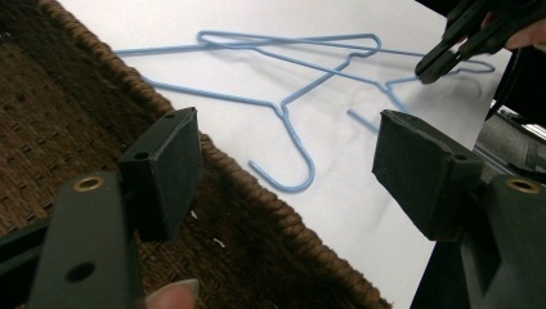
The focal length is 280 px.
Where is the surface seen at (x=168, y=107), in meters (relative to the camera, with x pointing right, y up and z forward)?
(-0.047, 0.021, 0.125)

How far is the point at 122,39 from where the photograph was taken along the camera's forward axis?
304 mm

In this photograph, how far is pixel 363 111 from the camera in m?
0.326

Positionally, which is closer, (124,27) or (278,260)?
(278,260)

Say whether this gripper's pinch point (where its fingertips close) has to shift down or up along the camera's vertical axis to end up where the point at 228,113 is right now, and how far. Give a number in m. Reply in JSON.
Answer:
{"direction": "up", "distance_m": 0.036}

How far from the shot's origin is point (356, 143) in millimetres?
297

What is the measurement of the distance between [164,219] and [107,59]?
0.095 m

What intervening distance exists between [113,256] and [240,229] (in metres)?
0.095

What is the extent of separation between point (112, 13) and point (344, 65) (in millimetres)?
286

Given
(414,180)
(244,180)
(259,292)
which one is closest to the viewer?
(414,180)

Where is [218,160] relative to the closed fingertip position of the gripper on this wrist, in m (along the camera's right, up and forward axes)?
(-0.027, -0.007, 0.007)

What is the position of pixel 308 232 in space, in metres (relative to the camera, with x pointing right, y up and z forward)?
(0.013, -0.029, 0.105)

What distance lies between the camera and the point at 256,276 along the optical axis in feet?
0.593

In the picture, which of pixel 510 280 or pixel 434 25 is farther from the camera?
pixel 434 25

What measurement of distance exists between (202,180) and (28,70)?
23.8 centimetres

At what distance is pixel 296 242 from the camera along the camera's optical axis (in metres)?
0.104

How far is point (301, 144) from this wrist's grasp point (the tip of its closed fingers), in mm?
175

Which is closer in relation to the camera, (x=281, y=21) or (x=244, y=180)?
(x=244, y=180)

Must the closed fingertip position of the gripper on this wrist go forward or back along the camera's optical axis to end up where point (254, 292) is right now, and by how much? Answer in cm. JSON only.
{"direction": "forward", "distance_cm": 9.0}

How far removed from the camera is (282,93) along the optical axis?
312 mm

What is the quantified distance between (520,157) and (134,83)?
66.14 inches

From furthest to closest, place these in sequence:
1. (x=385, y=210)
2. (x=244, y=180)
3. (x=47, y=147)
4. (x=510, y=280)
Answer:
(x=385, y=210) > (x=47, y=147) > (x=244, y=180) > (x=510, y=280)

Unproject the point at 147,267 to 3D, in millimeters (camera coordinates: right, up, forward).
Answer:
(-86, -77, 190)

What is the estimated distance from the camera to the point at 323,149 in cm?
28.3

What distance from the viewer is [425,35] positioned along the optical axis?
449 mm

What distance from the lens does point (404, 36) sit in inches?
17.13

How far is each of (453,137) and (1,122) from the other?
453 mm
